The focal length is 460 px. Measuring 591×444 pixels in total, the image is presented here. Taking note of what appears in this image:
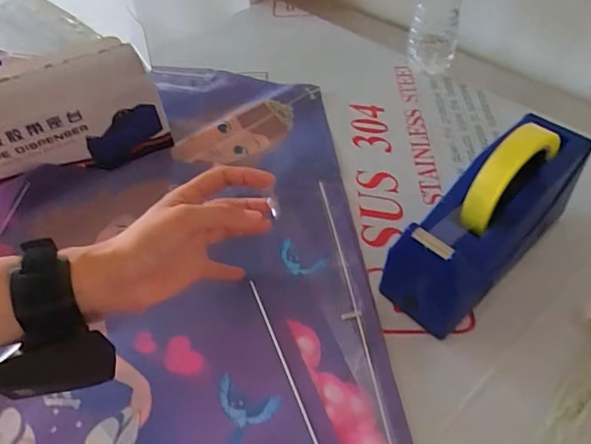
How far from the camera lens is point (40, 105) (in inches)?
18.28

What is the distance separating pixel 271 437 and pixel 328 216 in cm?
21.4

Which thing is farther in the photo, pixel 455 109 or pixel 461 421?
pixel 455 109

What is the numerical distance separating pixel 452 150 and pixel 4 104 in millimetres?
486

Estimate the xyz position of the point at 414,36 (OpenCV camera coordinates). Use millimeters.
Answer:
(160, -249, 614)

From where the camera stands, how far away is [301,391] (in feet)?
1.200

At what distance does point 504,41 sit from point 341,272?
42.8 centimetres

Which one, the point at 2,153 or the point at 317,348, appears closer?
the point at 317,348

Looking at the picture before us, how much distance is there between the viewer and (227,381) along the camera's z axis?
374 mm

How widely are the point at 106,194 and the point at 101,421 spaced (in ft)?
0.777

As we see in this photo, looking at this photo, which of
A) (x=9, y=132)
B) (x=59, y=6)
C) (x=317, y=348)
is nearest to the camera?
(x=317, y=348)

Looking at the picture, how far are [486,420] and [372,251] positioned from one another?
0.563 ft

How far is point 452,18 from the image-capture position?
59.4 centimetres

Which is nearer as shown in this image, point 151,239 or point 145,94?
point 151,239

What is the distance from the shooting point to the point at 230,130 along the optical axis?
1.872ft

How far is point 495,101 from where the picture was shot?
58.1 cm

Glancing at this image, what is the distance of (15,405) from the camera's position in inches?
14.55

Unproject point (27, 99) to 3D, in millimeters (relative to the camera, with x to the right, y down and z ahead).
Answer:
(-276, -126, 473)

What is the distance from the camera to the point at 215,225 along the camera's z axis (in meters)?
0.335

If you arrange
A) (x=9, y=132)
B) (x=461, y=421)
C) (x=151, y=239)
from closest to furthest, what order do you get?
(x=151, y=239) < (x=461, y=421) < (x=9, y=132)

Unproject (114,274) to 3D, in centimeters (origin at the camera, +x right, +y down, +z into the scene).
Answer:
(-12.1, 3.5, 30.9)

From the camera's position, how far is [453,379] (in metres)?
0.365

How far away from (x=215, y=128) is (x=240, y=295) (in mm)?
236
